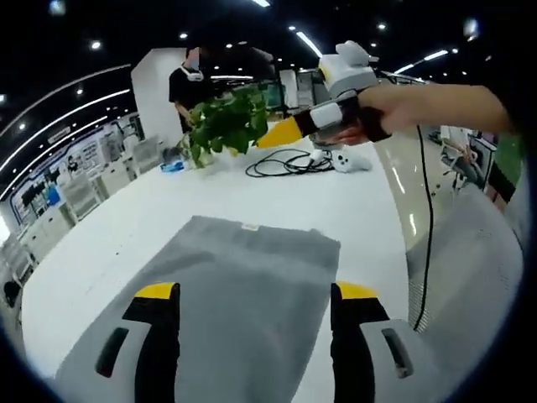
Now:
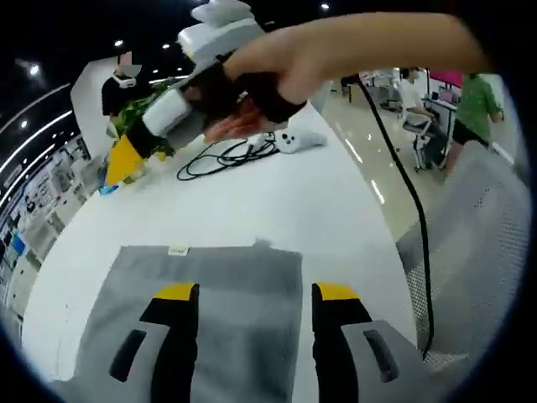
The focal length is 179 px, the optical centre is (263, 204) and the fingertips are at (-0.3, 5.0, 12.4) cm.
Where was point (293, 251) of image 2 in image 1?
[335, 239]
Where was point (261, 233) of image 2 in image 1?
[315, 225]
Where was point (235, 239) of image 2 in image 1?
[294, 225]
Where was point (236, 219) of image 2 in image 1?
[298, 212]
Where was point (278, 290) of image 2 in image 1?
[321, 262]
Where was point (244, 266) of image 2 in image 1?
[300, 244]
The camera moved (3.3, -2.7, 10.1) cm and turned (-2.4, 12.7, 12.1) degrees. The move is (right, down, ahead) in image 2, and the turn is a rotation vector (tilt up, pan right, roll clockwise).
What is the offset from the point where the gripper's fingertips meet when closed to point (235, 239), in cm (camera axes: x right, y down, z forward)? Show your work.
Same point in image 1: (294, 225)
Lens distortion: small
Without the rotation = (294, 225) rotated by (2.4, -12.7, -12.1) degrees = (257, 215)
Disparity in y = 215 − 239 = -24 px
Pixels from centre = 215 − 204 = 11 px
Depth = (focal length × move down − pixels from centre × move ahead) ÷ disparity = (179 × (-2.7) − 11 × 10.1) ÷ (-24) = (-483.3 − 111.1) ÷ (-24) = -594.4 ÷ (-24) = 24.8 cm
Right of the camera ≈ -4.0 cm
Down from the camera ≈ 5.0 cm
From the fingertips = (right, down, depth) − fingertips = (-4.0, 5.0, 24.8) − (-0.3, 5.0, 12.4) = (-3.7, 0.0, 12.4) cm
Between the fingers? no
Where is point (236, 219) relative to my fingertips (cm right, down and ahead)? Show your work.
Same point in image 1: (298, 212)
Lens distortion: small
Without the rotation = (298, 212) rotated by (2.4, -12.7, -12.1) degrees = (258, 201)
Disparity in x = 258 − 236 = 22 px
Pixels from centre = 258 − 263 = -5 px
Depth = (focal length × move right − pixels from centre × move ahead) ÷ disparity = (179 × 3.3 − (-5) × 10.1) ÷ 22 = (590.7 − (-50.5)) ÷ 22 = 641.2 ÷ 22 = 29.1 cm
Right of the camera = (x − centre x) × depth ÷ focal length = (236 − 263) × 29.1 ÷ 179 = -4.4 cm
Down from the camera = (y − centre y) × depth ÷ focal length = (219 − 204) × 29.1 ÷ 179 = 2.4 cm
From the fingertips = (right, down, depth) − fingertips = (-4.4, 2.4, 29.1) − (-0.3, 5.0, 12.4) = (-4.1, -2.6, 16.7) cm
Between the fingers? no
